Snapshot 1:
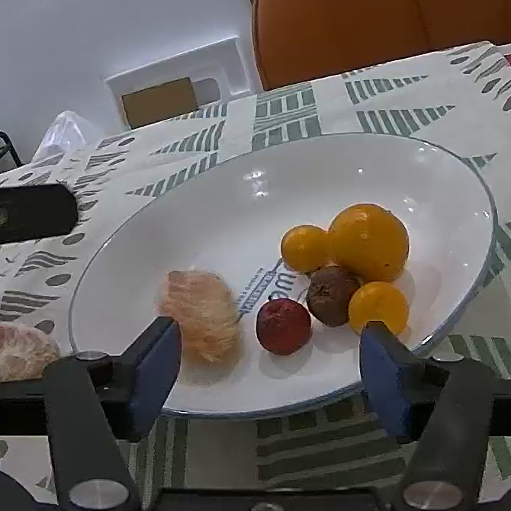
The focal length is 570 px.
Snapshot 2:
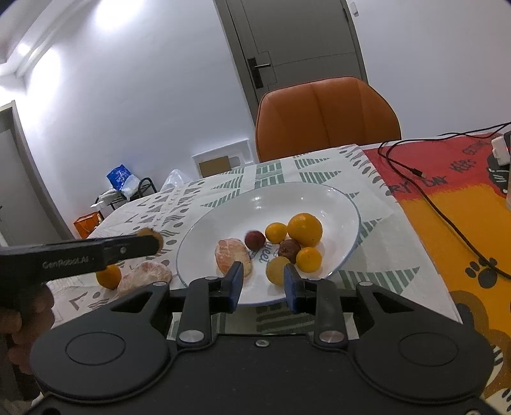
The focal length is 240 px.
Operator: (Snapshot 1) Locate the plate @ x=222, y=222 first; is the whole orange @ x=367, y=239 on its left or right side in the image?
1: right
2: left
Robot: 1
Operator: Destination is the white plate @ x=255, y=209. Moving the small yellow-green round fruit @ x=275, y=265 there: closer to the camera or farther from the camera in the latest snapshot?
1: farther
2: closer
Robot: 1
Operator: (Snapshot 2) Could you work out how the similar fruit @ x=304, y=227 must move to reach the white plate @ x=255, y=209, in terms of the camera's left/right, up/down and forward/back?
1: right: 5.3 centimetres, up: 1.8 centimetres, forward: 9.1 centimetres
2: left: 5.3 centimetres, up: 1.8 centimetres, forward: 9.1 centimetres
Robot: 2
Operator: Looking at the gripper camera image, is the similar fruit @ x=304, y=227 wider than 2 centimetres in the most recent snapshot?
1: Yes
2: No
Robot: 1
